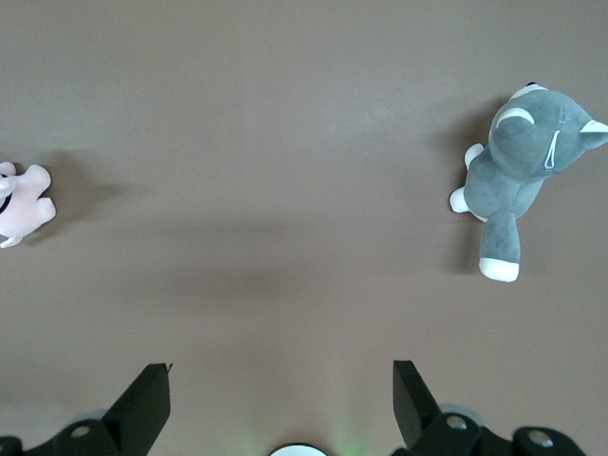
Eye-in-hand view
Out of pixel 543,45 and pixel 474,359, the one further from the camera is pixel 474,359.
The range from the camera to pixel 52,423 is 28 inches.
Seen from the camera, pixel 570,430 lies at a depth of 27 inches.
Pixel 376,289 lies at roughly 26 inches from the camera.
